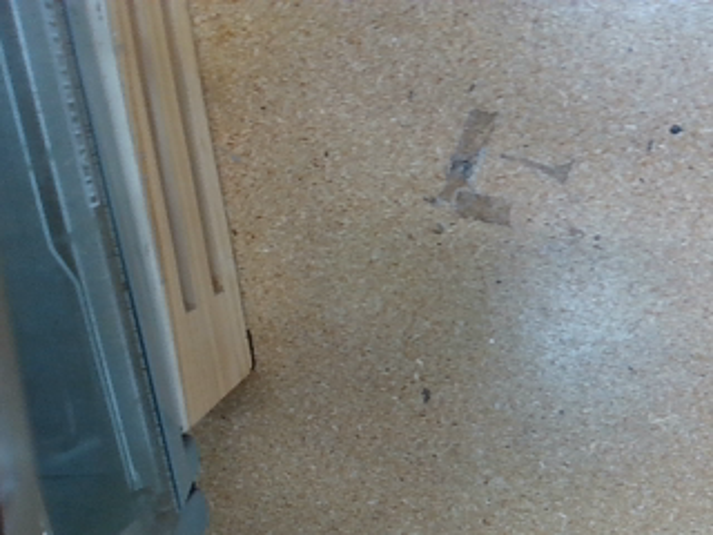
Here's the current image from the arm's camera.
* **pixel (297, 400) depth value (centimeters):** 32.6
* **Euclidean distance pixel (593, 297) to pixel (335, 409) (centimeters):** 12.8
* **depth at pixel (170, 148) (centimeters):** 26.9
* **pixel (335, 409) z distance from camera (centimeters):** 32.2
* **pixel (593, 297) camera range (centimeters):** 28.3
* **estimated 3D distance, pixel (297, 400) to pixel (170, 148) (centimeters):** 13.2
